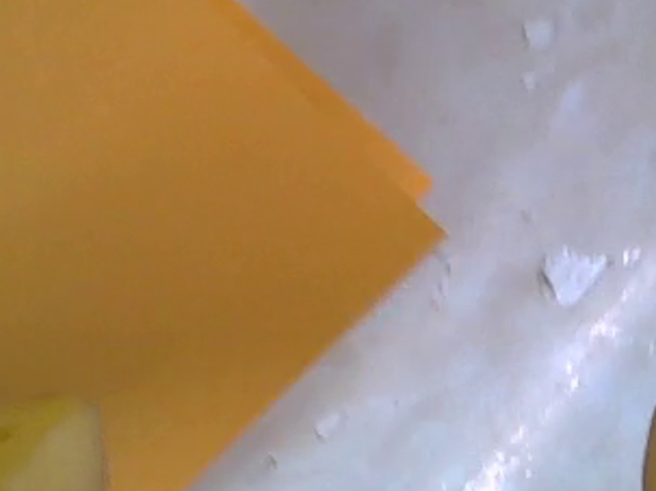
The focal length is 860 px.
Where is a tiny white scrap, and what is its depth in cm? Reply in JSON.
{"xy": [570, 273], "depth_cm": 19.5}
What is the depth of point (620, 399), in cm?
19.2
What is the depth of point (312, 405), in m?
0.179
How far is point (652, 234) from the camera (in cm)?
20.0
